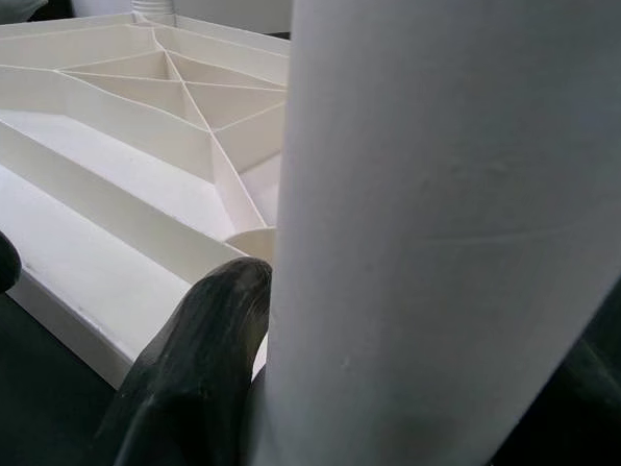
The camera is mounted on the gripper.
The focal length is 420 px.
Input: Given the surface at (208, 278) and the surface at (592, 390), return the one closer to the camera. Reply in plain English.
Output: Closer: the surface at (592, 390)
Input: Given the surface at (405, 387) and the surface at (213, 285), return the one closer to the camera. Reply in plain English.
Output: Closer: the surface at (405, 387)
Input: How far is the surface at (324, 442) from where the picture was taken? Reply in plain English.
Output: Its depth is about 56 mm.
Input: how far is it the surface at (592, 390) to the surface at (208, 278)
Reply in plain English.
Output: 61 mm or so.
Input: what is distance of the surface at (258, 409) to the camera
Reply in plain English.
Output: Around 63 mm.
Input: Give me the range from the camera to the surface at (244, 400). Reply in plain English.
Output: That's 65 mm.
